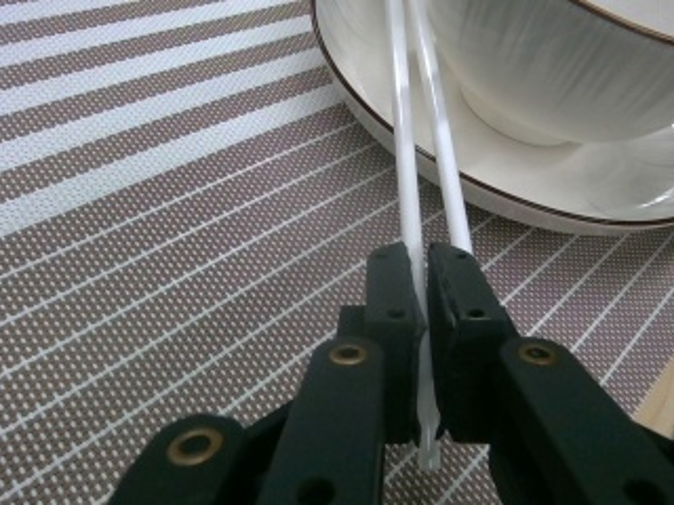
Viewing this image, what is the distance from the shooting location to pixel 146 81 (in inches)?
6.88

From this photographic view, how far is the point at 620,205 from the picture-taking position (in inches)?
6.39

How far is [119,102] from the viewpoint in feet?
0.545

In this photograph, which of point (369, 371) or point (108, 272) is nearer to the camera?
point (369, 371)

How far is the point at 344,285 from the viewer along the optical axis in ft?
0.461

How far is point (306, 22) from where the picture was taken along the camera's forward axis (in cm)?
21.4

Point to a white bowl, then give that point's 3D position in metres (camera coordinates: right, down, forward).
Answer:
[578,64], at (0.066, -0.052, 0.120)

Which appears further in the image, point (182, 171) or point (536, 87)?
point (182, 171)

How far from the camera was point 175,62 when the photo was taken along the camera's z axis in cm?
18.3

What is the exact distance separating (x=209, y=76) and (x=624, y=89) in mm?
145

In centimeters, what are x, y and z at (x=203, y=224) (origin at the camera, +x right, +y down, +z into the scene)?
(-4.1, -0.9, 14.4)

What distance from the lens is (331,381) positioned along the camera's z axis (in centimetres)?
6.4

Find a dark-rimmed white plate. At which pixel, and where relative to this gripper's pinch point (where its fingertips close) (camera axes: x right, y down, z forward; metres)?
[609,179], offset (0.092, -0.037, 0.064)

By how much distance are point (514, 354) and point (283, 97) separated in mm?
145

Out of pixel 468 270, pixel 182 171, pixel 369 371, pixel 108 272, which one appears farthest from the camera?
pixel 182 171

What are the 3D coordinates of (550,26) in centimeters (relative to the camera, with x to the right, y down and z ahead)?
(5.7, -6.0, 11.7)

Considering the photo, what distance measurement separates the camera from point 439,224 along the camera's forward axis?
160 mm

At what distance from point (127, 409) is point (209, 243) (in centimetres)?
5.1

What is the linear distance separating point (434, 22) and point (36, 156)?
13.4 cm
